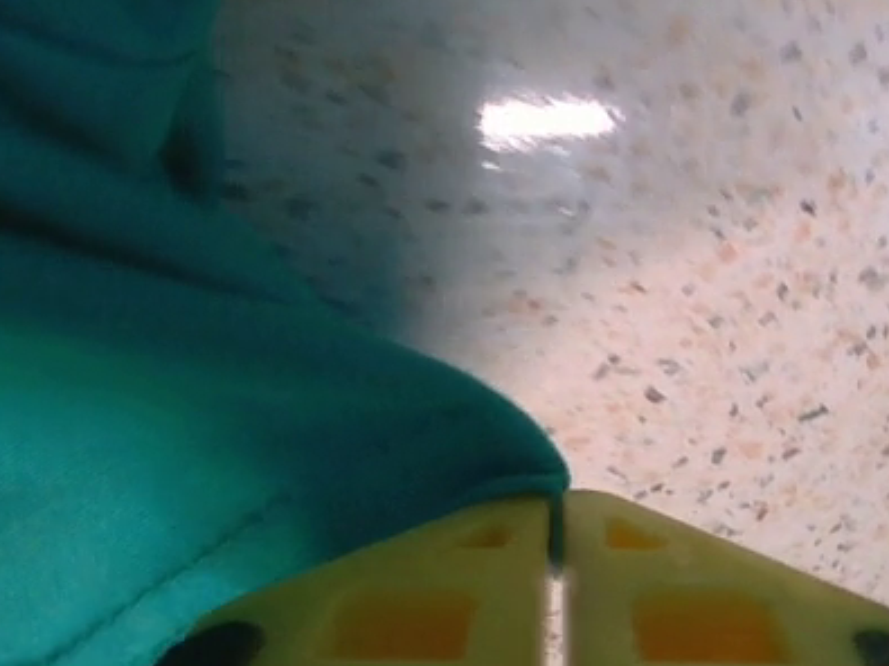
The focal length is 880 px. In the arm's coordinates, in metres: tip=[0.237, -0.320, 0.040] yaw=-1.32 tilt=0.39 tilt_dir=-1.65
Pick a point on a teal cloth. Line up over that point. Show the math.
Teal cloth: at (28, 349)
Going straight down, the gripper lands at: (511, 432)
Offset right in the image ≈ -0.046 m
Offset up in the image ≈ 0.022 m
Image right, in the arm's axes = (cos(yaw), sin(yaw)) = (cos(-1.32), sin(-1.32)) = (0.248, -0.969)
Image up, in the arm's axes = (-sin(yaw), cos(yaw)) = (0.969, 0.248)
Move = offset right · image right + offset up · image up = -0.046 · (0.248, -0.969) + 0.022 · (0.969, 0.248) = (0.010, 0.050) m
Target = tip + move = (0.237, -0.320) + (0.010, 0.050) = (0.247, -0.270) m
Distance to move = √(0.010² + 0.050²) = 0.051 m
Already lined up (within 0.02 m)? 0.051 ≥ 0.02, so no
